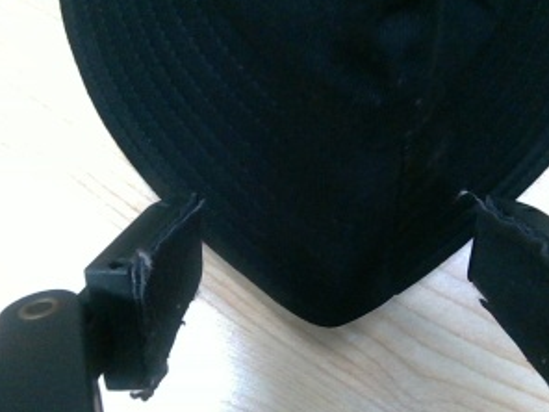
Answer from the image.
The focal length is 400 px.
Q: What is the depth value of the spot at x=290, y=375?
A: 148 millimetres
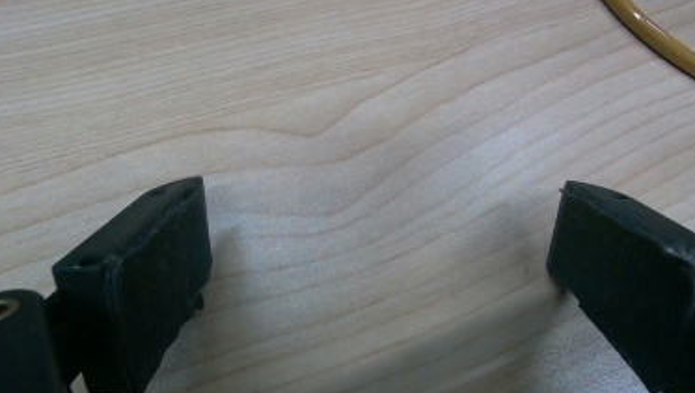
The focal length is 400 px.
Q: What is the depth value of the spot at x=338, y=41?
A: 157 millimetres
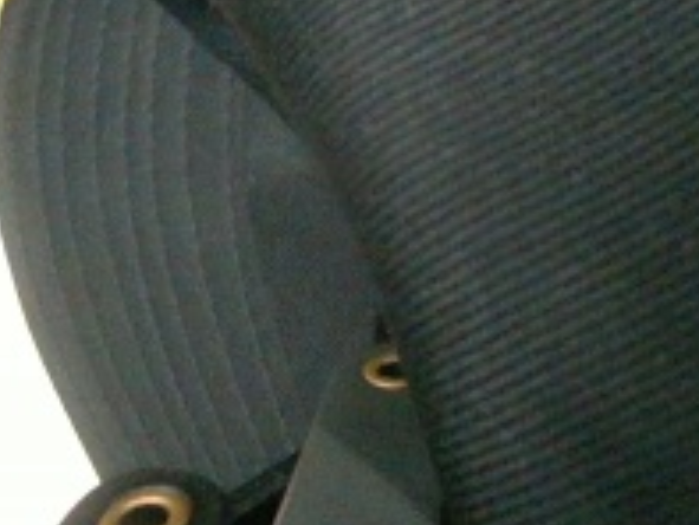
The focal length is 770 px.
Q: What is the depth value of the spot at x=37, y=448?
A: 403 millimetres
